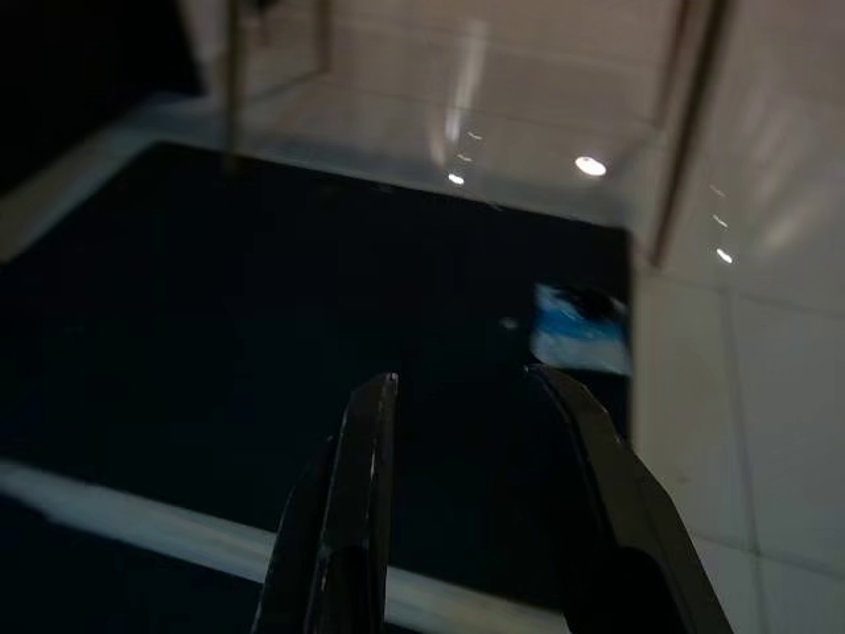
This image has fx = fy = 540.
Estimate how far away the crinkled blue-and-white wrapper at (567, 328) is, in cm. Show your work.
Physical size ≈ 17.4 cm
Edges: (533, 324), (629, 336)
Apparent size = sqrt((629 - 533)^2 + (336 - 324)^2) = 97 px
Distance = focal length * physical size / apparent size = 540 * 17.4 / 97 = 96.9 cm
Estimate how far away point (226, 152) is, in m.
1.225
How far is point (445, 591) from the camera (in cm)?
68.8
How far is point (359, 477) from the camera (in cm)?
7.6
